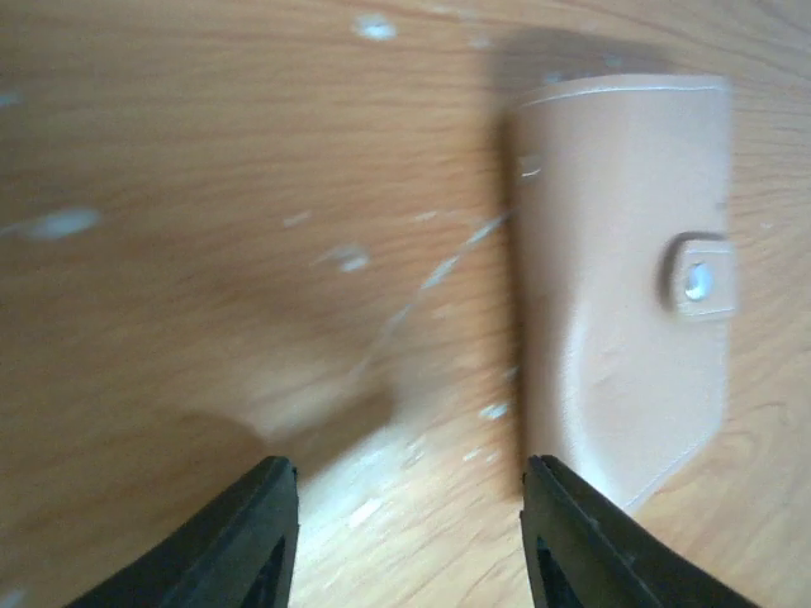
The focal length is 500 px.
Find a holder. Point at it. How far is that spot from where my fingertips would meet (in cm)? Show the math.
Where the fingertips would meet: pixel (408, 486), depth ≈ 9.5 cm
Holder: pixel (629, 279), depth ≈ 12.5 cm
Ahead = object depth - fingertip depth = 12.5 - 9.5 = 3.0 cm
Right of the fingertips ≈ 5.6 cm
Down from the fingertips ≈ -4.1 cm
Straight-line distance = √(ahead² + right² + down²) = √(3.0² + 5.6² + (-4.1)²) = 7.6 cm
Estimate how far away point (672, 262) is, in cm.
13.3
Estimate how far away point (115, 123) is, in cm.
8.3
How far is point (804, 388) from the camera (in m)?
0.24
